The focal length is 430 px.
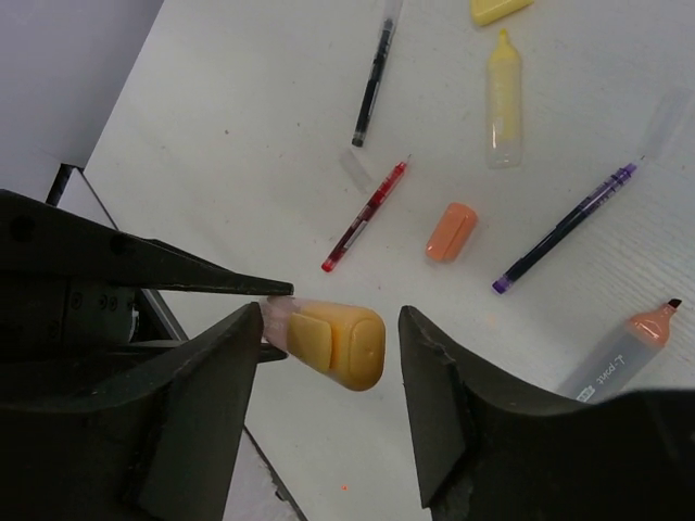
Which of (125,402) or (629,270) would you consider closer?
(125,402)

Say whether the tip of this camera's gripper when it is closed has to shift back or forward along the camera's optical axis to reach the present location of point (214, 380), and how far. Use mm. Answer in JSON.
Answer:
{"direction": "back", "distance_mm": 51}

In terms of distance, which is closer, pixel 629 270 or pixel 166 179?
pixel 629 270

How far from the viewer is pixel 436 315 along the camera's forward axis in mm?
329

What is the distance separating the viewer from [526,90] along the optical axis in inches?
12.06

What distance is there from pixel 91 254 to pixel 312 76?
0.337m

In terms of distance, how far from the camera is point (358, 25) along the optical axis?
394mm

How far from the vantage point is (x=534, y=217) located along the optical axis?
0.296 meters

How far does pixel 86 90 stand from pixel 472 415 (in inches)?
29.64

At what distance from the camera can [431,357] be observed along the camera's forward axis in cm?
10.0

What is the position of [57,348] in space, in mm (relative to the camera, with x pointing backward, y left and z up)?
(-153, 106, -30)

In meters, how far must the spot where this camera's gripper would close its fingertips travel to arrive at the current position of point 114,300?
0.105

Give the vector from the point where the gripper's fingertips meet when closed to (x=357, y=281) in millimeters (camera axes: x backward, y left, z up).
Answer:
(-220, -15, 4)

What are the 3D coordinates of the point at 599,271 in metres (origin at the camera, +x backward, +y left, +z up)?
(-0.272, -0.162, -0.003)

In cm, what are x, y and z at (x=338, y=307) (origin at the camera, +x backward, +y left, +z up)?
(-13.0, 0.3, -1.2)

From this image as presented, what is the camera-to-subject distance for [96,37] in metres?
0.596

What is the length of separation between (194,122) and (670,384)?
52.2cm

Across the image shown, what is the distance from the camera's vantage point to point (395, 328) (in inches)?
13.62

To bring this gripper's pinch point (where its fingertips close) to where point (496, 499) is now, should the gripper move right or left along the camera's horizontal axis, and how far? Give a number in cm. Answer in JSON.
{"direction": "right", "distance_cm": 2.9}

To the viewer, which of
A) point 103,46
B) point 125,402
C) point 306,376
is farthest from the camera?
point 103,46

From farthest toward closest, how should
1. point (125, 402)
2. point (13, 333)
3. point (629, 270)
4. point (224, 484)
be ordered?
point (629, 270) > point (13, 333) > point (224, 484) > point (125, 402)

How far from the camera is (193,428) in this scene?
86 millimetres

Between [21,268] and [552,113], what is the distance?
314mm

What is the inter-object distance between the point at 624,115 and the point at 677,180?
53 millimetres

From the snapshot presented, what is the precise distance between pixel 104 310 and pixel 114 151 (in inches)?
20.62

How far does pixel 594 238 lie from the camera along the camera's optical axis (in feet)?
0.903
